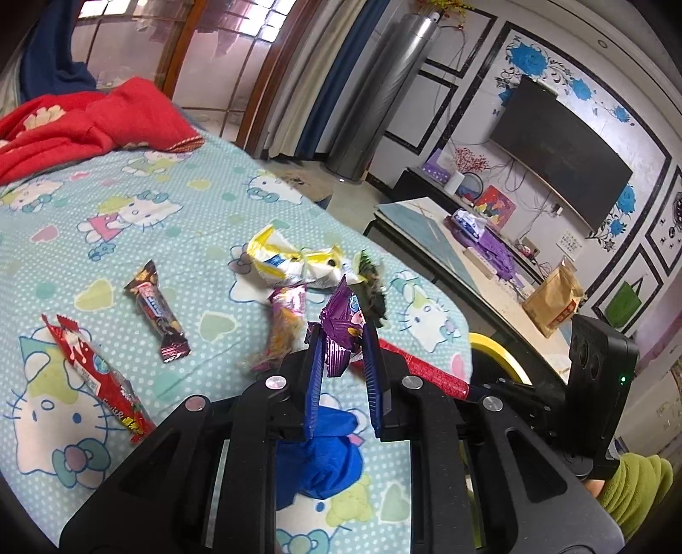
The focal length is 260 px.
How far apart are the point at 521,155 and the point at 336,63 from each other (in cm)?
163.1

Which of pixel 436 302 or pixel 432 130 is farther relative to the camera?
pixel 432 130

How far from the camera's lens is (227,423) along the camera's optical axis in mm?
62

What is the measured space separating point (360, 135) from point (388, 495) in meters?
2.383

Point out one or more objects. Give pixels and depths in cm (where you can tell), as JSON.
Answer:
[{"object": "pink-orange wrapper", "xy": [286, 328], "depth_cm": 17.8}, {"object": "red blanket", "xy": [85, 124]}, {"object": "brown paper bag", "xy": [553, 298], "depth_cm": 75.1}, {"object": "brown candy wrapper", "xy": [158, 311], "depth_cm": 14.5}, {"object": "red packet", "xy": [98, 375]}, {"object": "crumpled purple wrapper", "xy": [341, 328], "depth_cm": 11.9}]

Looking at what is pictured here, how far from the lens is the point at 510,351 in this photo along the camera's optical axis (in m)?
0.740

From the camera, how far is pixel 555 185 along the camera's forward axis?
59.37 inches

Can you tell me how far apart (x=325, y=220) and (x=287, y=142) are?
1.806 meters

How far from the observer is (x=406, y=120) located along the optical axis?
2.126m

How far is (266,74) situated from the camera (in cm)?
152.4

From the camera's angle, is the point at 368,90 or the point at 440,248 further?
the point at 368,90

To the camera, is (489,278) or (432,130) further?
(432,130)

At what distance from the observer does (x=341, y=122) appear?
2.199 metres

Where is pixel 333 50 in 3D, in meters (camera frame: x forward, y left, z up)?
(1.398, 0.052, 1.593)

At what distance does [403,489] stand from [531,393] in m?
0.137

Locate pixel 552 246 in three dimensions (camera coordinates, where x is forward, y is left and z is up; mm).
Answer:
(1706, -1818, 216)

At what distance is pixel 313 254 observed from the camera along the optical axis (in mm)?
244

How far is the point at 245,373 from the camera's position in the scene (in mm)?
160
